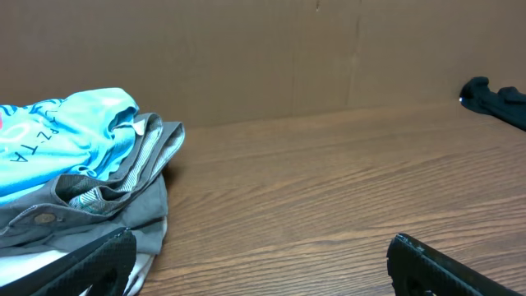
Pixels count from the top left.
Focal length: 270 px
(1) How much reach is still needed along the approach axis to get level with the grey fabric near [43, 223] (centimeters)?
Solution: 11.3 cm
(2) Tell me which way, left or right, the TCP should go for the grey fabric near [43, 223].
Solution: left
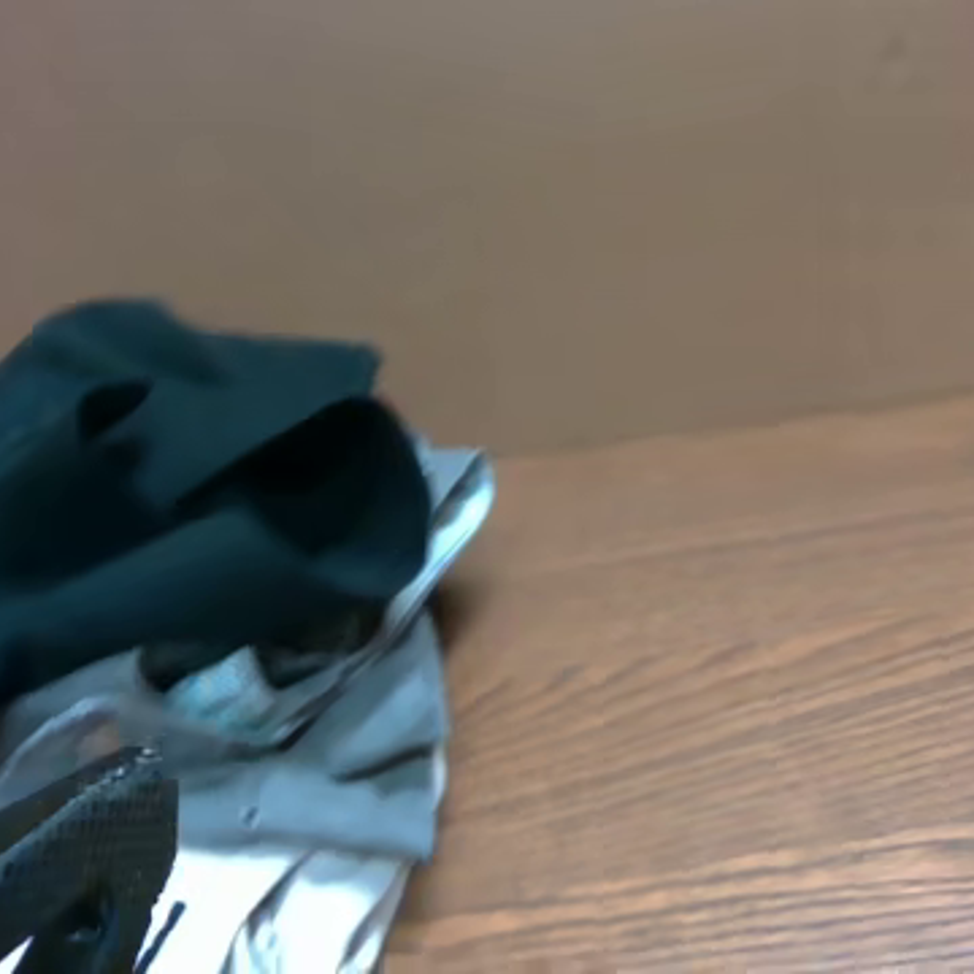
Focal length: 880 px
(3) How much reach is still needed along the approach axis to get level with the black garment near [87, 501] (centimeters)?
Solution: 18.2 cm
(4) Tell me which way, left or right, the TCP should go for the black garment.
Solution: left
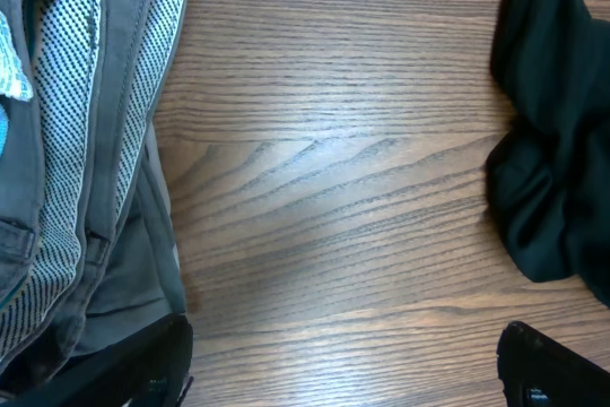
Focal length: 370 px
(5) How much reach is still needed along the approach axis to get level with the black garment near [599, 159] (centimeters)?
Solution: 15.3 cm
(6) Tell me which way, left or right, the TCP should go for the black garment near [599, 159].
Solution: right
